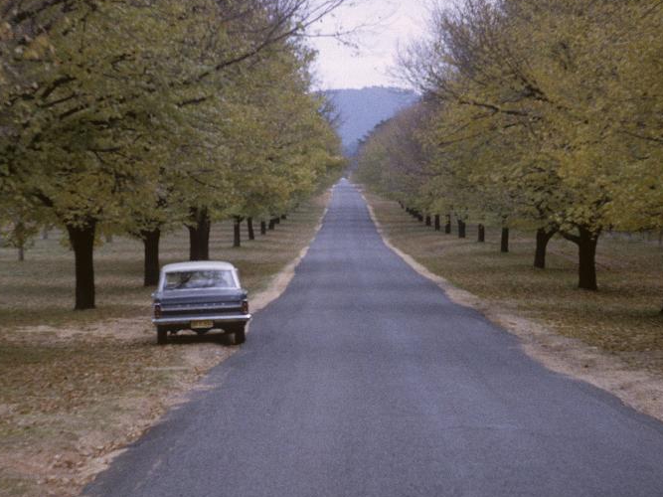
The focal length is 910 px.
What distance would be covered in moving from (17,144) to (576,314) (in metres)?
15.3

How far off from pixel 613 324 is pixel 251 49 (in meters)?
11.1

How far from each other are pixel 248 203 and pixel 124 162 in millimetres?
24517

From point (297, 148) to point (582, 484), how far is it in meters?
28.3

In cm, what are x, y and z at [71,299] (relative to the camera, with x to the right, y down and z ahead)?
(-872, 171, 3072)

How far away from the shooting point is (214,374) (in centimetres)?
1472

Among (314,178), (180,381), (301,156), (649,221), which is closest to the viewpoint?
(180,381)

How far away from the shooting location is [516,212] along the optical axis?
114 ft

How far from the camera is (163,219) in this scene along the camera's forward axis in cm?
2867

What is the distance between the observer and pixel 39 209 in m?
20.8

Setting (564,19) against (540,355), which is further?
(564,19)

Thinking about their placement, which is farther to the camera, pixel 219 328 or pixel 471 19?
pixel 471 19

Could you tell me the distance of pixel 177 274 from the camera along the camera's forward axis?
1945cm

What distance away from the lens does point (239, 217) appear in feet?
154

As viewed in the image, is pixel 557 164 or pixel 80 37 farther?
pixel 557 164

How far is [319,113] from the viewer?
4533 cm

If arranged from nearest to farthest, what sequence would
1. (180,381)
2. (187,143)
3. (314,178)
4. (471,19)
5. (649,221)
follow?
(180,381), (187,143), (649,221), (471,19), (314,178)

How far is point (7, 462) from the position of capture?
9.00 meters

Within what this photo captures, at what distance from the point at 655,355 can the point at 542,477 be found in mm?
9738

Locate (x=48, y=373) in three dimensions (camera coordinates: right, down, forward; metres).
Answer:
(-4.68, 2.06, 15.18)

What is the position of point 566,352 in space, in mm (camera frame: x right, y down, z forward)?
(4455, 1967, 17315)

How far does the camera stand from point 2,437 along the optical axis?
10.1 m

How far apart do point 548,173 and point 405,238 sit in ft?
157
